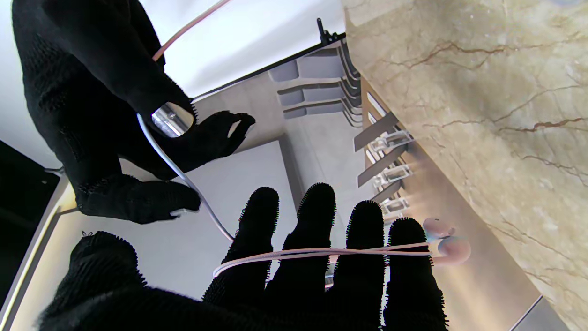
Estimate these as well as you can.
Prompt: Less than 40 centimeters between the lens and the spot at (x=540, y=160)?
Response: Yes

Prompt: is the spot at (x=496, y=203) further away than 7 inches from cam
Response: Yes

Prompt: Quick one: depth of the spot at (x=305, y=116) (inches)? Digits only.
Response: 32.8

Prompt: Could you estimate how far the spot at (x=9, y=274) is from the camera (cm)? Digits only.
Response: 154.0

